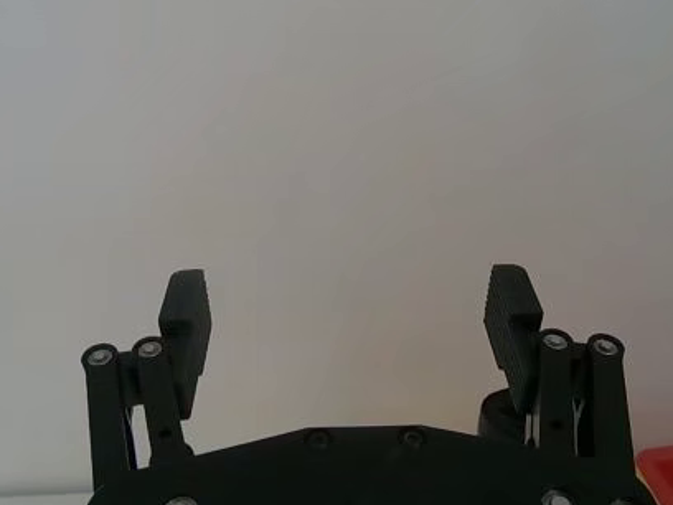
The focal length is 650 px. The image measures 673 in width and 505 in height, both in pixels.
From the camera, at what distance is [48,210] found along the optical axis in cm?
38.1

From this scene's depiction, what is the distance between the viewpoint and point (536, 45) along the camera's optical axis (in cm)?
37.6

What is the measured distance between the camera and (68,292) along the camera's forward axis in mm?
405

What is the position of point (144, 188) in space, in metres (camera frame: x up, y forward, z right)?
(0.037, 0.378, -0.113)

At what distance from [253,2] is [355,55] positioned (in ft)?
0.208

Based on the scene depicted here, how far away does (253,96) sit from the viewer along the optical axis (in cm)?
36.5

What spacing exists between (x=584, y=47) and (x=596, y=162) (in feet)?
0.235

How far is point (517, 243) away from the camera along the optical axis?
0.417m

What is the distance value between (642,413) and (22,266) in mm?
438

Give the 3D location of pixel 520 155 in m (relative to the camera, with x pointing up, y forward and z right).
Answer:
(0.059, 0.397, 0.113)

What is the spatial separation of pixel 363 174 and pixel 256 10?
0.111 m

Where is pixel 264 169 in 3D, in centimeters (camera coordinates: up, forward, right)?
(4.9, 37.9, -4.2)

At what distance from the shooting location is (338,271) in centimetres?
40.8

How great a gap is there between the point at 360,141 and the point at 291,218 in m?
0.062

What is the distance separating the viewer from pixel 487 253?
417 millimetres

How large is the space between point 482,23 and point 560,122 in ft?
0.256

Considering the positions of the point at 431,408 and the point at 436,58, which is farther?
the point at 431,408

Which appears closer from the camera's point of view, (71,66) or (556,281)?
(71,66)

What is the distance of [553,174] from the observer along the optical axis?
404 mm

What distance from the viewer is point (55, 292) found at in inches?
15.92
